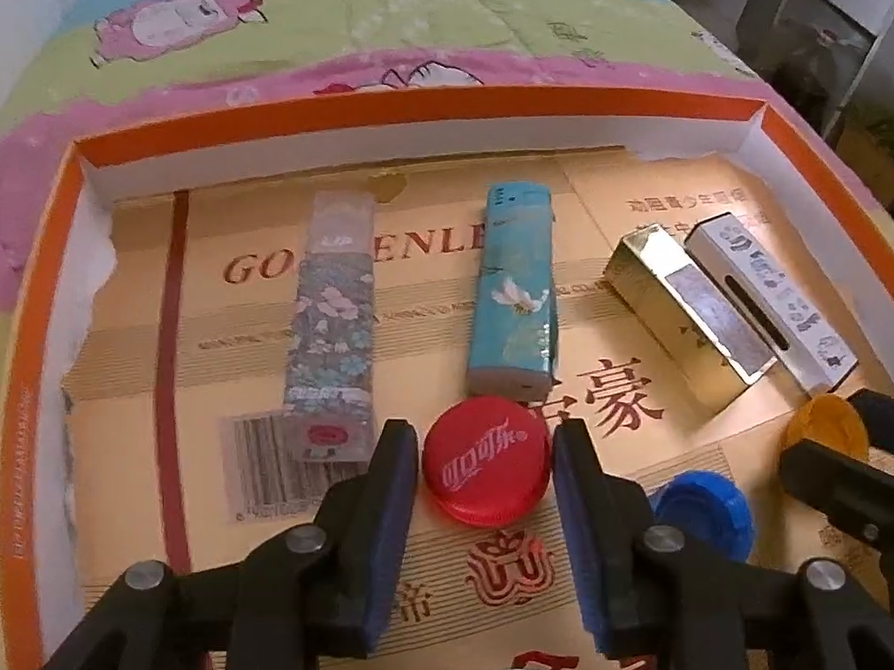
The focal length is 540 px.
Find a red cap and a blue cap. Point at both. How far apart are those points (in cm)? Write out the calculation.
Red cap: pixel (487, 449), depth ≈ 11.9 cm
Blue cap: pixel (704, 505), depth ≈ 12.5 cm
Difference across the image ≈ 5.9 cm
Depth difference = 12.5 - 11.9 = 0.6 cm
Total distance = √(difference across the image² + depth difference²) = √(5.9² + 0.6²) = 5.9 cm
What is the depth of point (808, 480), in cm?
12.6
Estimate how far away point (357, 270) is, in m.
0.137
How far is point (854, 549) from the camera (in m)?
0.130
